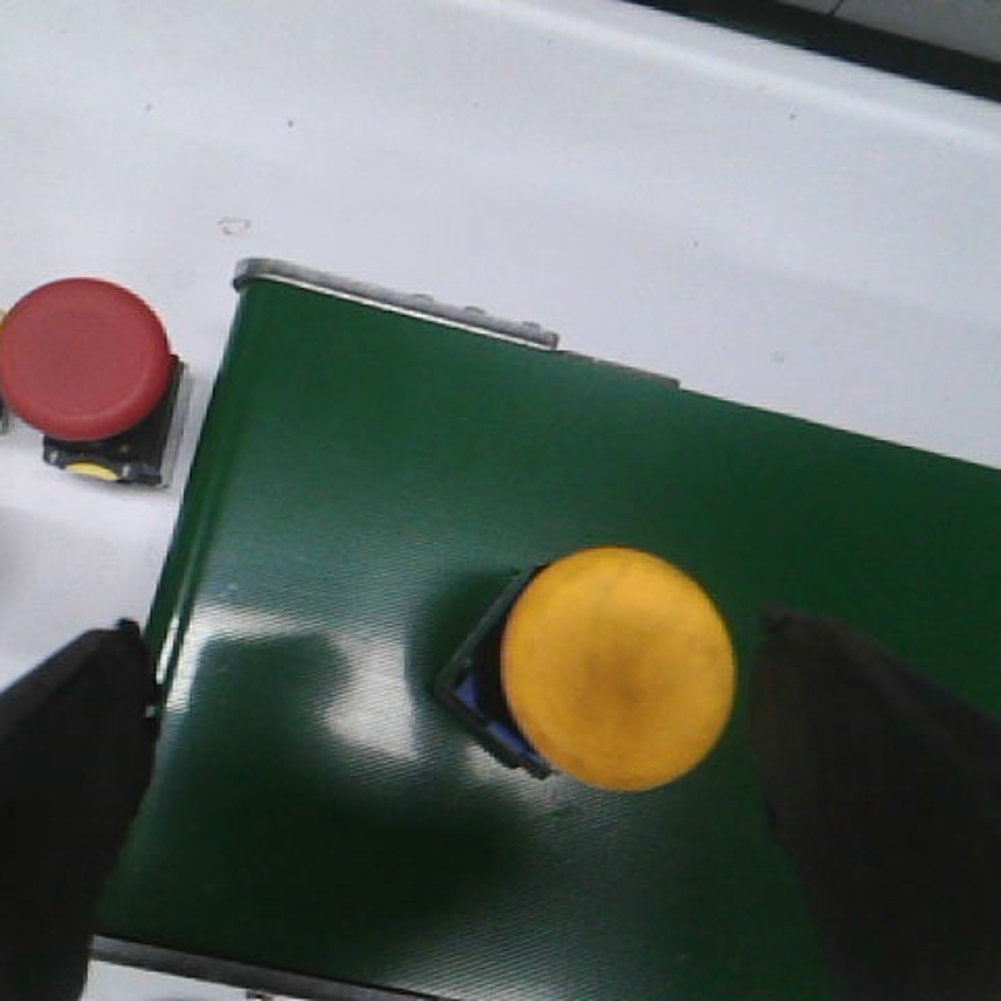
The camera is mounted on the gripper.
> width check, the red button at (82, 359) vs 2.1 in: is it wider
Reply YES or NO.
NO
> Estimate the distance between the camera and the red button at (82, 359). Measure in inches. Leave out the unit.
9.1
